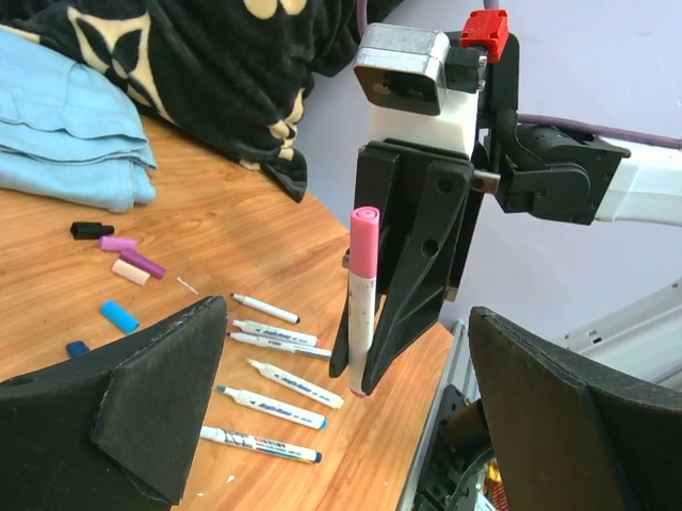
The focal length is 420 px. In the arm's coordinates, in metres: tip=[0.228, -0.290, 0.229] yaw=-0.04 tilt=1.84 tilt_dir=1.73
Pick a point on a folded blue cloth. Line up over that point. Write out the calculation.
Folded blue cloth: pixel (64, 139)
Spot straight below the gripper: below the image
Gap right in the image ≈ -0.214 m
Gap up in the image ≈ 0.276 m
Image right, in the arm's axes = (cos(yaw), sin(yaw)) = (cos(-0.04), sin(-0.04)) = (0.999, -0.040)
Image up, in the arm's axes = (-sin(yaw), cos(yaw)) = (0.040, 0.999)
Move = gap right × image right + gap up × image up = -0.214 × (0.999, -0.040) + 0.276 × (0.040, 0.999) = (-0.203, 0.284) m
New position = tip + move = (0.228, -0.290) + (-0.203, 0.284) = (0.025, -0.006) m
Length of the move = √((-0.203)² + 0.284²) = 0.349 m
Lined up before the move (within 0.02 m)? 0.349 ≥ 0.02, so no
